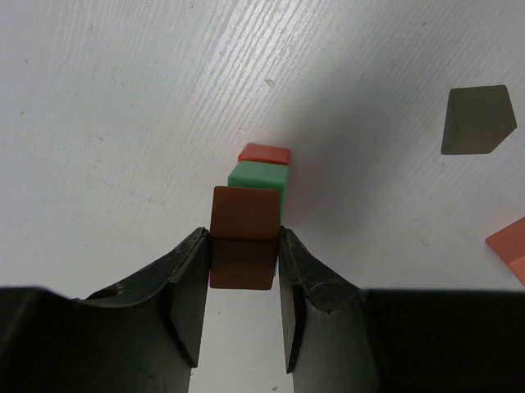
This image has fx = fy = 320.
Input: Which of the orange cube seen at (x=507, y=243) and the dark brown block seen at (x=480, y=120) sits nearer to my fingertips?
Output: dark brown block
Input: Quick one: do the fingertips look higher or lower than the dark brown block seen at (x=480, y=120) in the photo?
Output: lower
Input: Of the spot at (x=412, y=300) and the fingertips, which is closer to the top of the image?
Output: the fingertips
